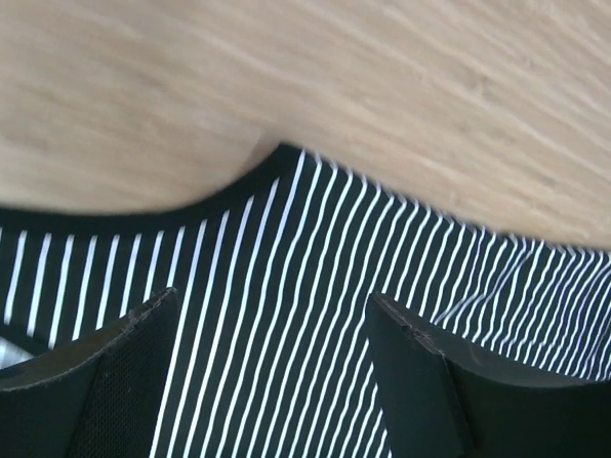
how far ahead along the gripper direction is the striped cloth @ (275, 261)
In cm, please. Reply in plain English.
5.2 cm ahead.
how far ahead along the gripper direction is the neckline @ (17, 219)
In cm, please. Reply in plain English.
4.1 cm ahead.
Q: lateral offset of the neckline @ (17, 219) from the end effector's fingertips. In cm, please. Reply in plain English.
Maybe 11.3 cm to the left.
